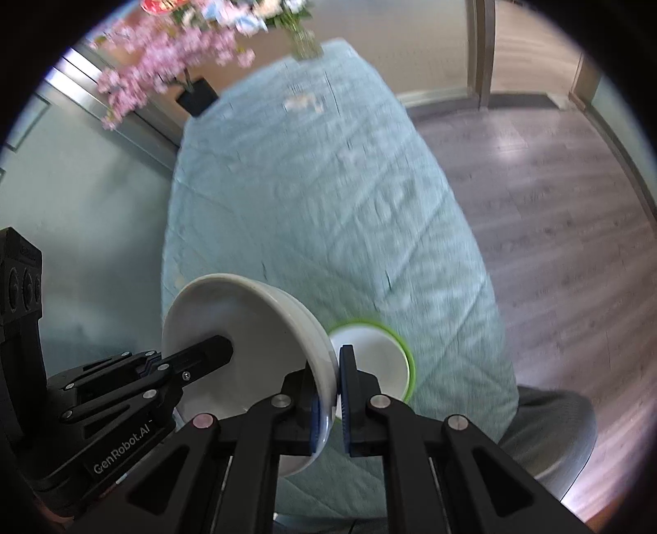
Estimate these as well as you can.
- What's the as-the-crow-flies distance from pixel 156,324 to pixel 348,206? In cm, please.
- About 85.4 cm, straight-line.
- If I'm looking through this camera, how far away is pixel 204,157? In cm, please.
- The depth is 49.8 cm.
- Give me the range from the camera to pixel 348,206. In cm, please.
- I'd estimate 34.8 cm.
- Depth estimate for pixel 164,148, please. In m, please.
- Its depth is about 0.693 m.
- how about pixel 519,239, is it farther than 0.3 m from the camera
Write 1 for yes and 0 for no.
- 1
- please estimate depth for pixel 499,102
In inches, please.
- Close to 29.9 in.
